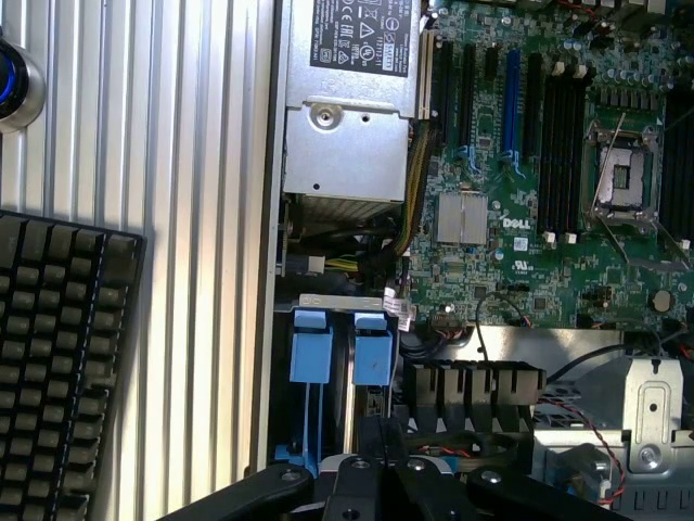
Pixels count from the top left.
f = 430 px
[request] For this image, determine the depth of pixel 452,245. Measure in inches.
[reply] 15
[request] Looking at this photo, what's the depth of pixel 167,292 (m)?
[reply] 0.36
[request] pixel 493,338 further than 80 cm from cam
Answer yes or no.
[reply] no
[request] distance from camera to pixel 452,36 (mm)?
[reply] 365
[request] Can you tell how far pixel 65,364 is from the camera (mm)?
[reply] 321
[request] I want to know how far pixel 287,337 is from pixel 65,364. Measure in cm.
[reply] 21
